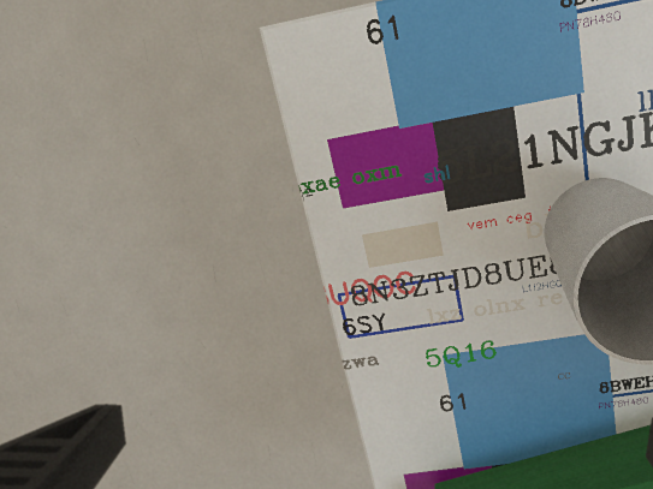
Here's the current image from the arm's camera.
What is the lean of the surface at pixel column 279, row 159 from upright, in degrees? 90°
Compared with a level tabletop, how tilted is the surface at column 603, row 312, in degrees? 87°
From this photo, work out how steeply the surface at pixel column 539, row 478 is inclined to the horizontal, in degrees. 90°
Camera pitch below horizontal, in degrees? 69°
